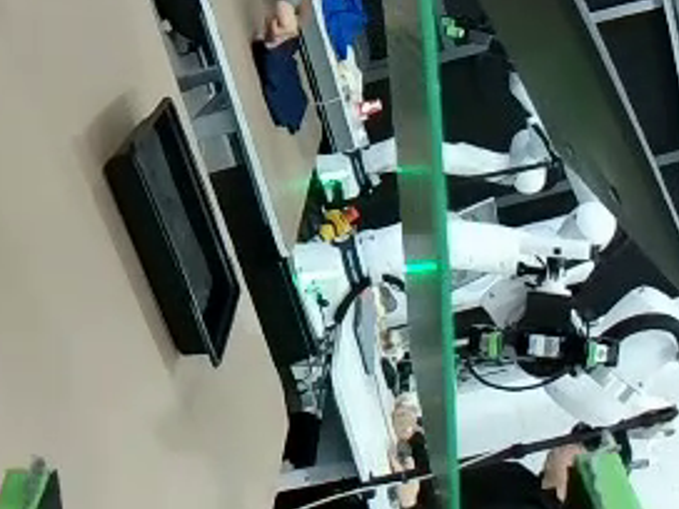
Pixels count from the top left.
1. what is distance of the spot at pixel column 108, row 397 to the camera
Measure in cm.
The spot at pixel column 108, row 397 sits about 53.5 cm away.
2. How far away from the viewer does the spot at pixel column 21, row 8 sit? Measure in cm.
53.2 cm, roughly.
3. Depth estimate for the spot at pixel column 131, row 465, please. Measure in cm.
The depth is 53.8 cm.
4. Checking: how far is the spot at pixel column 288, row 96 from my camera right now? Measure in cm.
Approximately 222.1 cm.
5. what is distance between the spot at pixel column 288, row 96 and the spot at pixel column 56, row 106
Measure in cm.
My estimate is 168.7 cm.
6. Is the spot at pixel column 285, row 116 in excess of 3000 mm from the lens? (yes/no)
No.
